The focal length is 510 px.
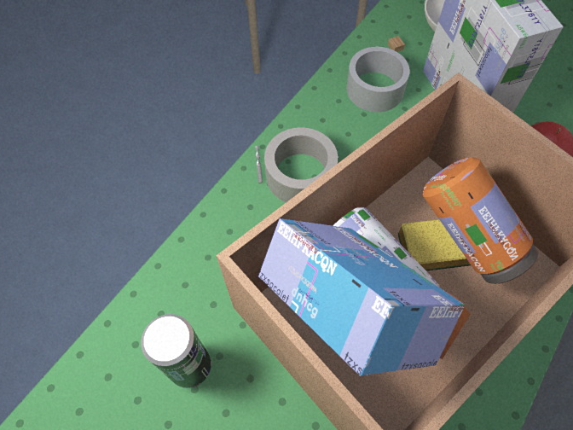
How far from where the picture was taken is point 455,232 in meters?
0.610

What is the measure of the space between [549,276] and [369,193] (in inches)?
10.58

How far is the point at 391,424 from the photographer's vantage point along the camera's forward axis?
60.2 centimetres

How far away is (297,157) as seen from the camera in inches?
30.94

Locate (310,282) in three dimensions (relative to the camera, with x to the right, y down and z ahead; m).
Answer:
(0.021, 0.059, 0.446)

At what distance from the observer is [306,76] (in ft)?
6.448

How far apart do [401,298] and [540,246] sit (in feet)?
1.318

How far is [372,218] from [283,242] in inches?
5.99

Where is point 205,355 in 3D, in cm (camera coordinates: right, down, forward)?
(-9.3, 16.1, 59.3)

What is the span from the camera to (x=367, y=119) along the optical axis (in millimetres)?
818

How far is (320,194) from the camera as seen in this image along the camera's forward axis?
578 millimetres

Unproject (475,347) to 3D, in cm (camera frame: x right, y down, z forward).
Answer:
(23.9, 16.8, 64.3)

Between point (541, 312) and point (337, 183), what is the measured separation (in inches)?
9.91

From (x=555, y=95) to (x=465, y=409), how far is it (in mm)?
542

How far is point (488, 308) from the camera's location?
667mm

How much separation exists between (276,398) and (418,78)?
56.1 centimetres

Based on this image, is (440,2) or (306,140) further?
(440,2)

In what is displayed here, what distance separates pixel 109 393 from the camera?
62.7cm

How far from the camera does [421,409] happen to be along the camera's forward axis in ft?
2.000
